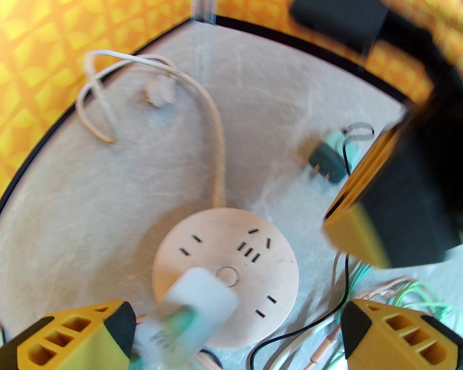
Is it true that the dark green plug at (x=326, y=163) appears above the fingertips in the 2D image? Yes.
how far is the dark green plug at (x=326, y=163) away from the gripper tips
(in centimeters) 18.0 cm.
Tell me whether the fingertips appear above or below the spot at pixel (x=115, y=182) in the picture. Below.
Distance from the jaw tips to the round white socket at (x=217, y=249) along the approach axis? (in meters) 0.070 m.
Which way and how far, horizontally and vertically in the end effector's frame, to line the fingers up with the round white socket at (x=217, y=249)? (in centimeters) Left: 0.2 cm and down: 2.8 cm.
